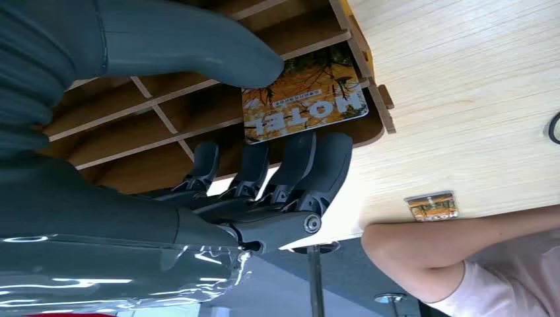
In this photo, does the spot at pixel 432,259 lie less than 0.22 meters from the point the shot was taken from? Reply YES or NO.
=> NO.
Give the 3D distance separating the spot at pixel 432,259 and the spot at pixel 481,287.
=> They're about 8.7 centimeters apart.
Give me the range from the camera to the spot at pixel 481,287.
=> I'd say 47.2 centimeters.
